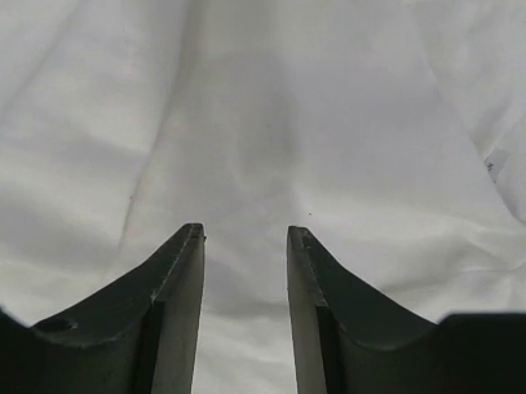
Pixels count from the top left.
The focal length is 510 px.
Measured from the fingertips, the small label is 4 inches away.
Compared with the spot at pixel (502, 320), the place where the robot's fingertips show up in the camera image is higher.
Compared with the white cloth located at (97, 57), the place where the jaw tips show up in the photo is lower.
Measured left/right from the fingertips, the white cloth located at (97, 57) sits 2 inches left.
